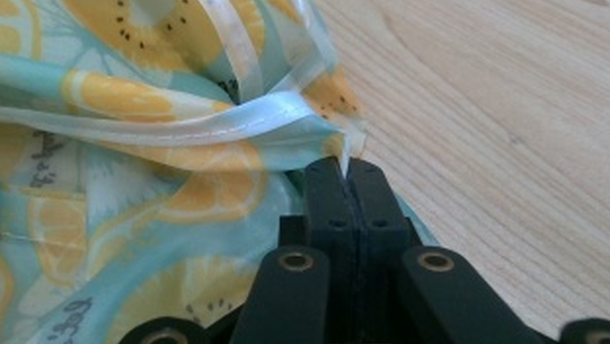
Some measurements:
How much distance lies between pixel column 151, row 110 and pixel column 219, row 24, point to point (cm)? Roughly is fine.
3 cm.
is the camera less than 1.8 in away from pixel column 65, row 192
Nope.
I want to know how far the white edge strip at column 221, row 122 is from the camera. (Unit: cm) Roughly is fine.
10 cm.
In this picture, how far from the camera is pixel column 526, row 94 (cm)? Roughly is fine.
13 cm.
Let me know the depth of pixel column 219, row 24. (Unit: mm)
106 mm.
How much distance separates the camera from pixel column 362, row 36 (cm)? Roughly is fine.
14 cm.
